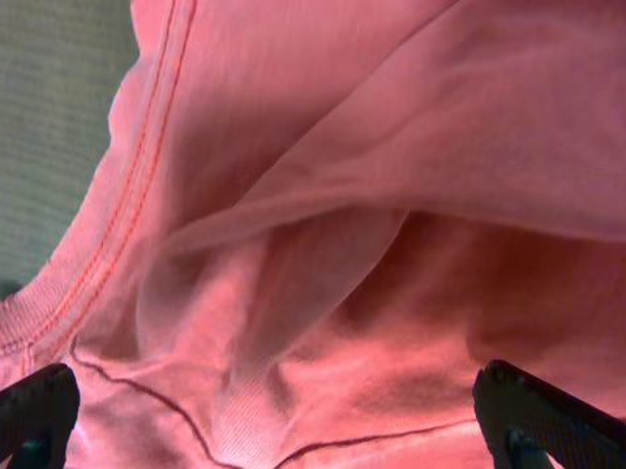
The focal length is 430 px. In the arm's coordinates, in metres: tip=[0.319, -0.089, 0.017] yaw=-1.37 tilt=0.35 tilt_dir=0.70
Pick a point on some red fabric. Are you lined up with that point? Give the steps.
Red fabric: at (385, 213)
Where the gripper would land: (283, 353)
Error right in the picture ≈ 0.025 m
Error up in the picture ≈ 0.038 m
Picture right, in the arm's axes = (cos(yaw), sin(yaw)) = (cos(-1.37), sin(-1.37)) = (0.199, -0.980)
Picture up, in the arm's axes = (-sin(yaw), cos(yaw)) = (0.980, 0.199)
Move = error right × picture right + error up × picture up = 0.025 × (0.199, -0.980) + 0.038 × (0.980, 0.199) = (0.042, -0.017) m
Target = tip + move = (0.319, -0.089) + (0.042, -0.017) = (0.361, -0.106) m
Distance to move = √(0.042² + (-0.017)²) = 0.045 m
Lined up (within 0.02 m)? 0.045 ≥ 0.02, so no
